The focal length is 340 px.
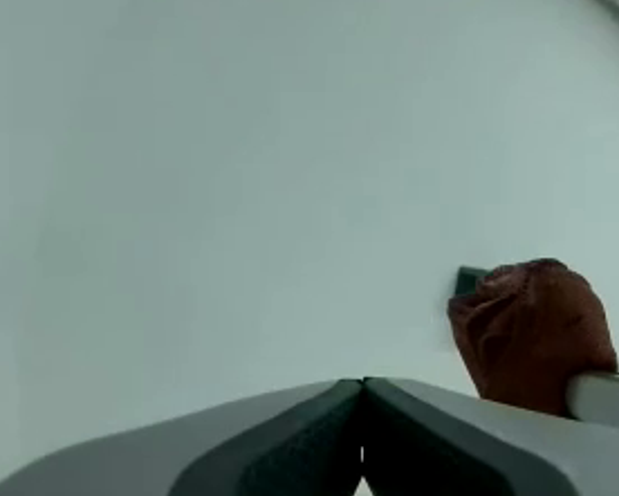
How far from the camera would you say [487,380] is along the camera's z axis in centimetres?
16.7

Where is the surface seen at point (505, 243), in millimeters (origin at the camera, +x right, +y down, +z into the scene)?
(587, -3, 910)

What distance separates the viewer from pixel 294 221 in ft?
2.631

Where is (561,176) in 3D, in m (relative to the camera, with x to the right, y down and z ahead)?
(0.865, -0.234, 0.946)

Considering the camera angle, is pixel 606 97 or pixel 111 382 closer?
pixel 111 382

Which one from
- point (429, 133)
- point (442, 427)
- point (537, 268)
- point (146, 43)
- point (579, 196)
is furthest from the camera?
point (579, 196)

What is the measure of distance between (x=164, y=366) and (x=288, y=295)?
0.331m

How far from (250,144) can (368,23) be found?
48.1 centimetres

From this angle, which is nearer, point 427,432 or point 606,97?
point 427,432

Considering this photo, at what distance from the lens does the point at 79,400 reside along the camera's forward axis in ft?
2.373

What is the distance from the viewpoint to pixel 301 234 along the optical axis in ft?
2.646

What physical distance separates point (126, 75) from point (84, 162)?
225mm

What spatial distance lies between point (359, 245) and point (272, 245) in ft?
0.702

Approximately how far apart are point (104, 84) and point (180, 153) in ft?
0.849

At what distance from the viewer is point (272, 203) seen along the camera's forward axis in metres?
0.790

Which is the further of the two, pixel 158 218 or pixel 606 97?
pixel 606 97

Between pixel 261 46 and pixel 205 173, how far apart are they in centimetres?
35.0

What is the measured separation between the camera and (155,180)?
0.743 meters

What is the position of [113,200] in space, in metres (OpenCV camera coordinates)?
(-0.445, -0.097, 0.727)

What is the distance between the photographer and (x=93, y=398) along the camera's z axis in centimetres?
73.0

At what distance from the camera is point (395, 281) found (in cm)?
85.2

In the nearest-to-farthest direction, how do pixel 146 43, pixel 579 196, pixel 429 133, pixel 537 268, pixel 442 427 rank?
pixel 442 427, pixel 537 268, pixel 146 43, pixel 429 133, pixel 579 196

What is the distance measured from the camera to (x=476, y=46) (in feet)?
2.829
